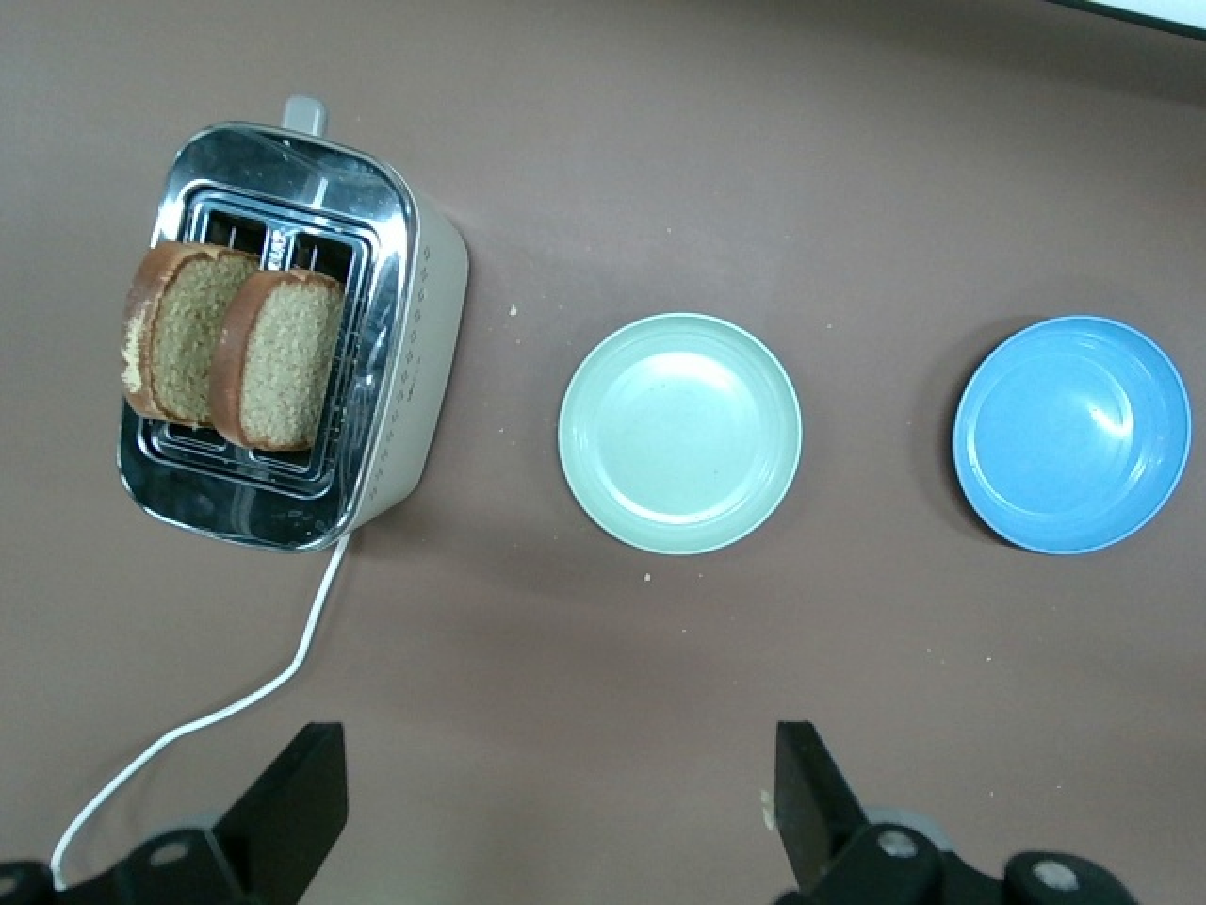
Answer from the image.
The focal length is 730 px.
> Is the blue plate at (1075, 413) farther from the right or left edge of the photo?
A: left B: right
A
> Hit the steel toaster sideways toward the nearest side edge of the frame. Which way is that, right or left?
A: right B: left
B
